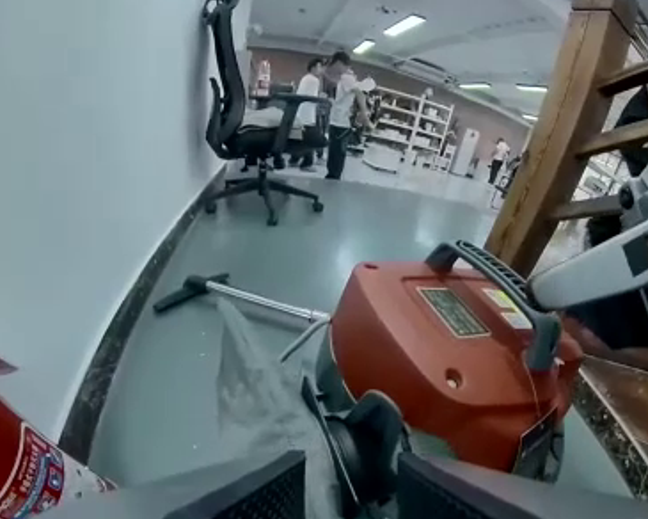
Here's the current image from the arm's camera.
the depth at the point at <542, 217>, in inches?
Roughly 28.9 inches
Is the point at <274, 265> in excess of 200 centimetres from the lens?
No
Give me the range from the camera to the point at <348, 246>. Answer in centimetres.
Roughly 135.0 centimetres
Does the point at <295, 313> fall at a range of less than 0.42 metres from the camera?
No
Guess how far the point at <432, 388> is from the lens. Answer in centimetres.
Roughly 12.2 centimetres
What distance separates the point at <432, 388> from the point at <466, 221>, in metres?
Roughly 2.529 metres
